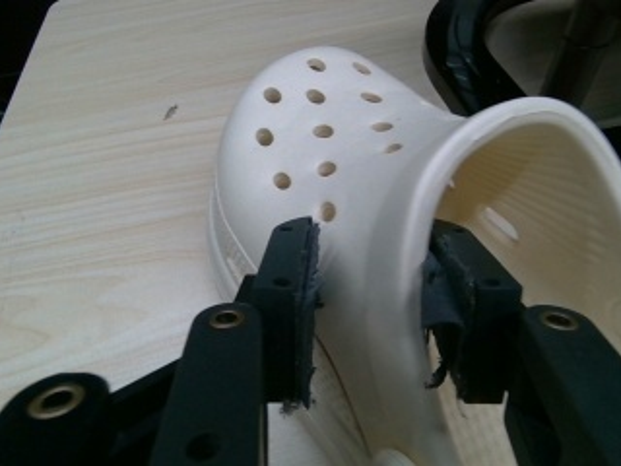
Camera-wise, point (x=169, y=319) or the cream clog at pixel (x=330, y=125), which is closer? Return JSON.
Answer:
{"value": "cream clog at pixel (x=330, y=125)"}
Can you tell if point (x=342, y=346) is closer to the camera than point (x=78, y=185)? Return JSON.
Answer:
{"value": true}
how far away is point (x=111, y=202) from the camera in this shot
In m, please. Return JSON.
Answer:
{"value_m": 0.230}
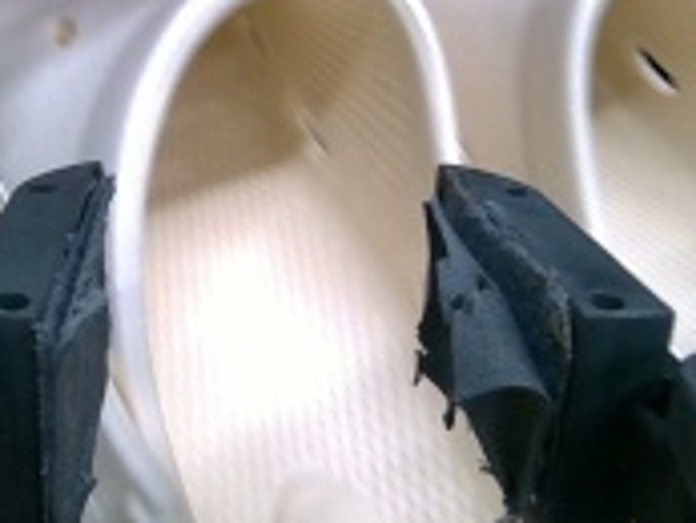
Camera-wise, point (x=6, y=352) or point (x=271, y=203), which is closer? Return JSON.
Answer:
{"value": "point (x=6, y=352)"}
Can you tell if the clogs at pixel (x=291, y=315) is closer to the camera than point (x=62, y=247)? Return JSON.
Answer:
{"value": false}
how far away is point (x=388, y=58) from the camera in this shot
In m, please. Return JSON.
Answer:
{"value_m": 0.178}
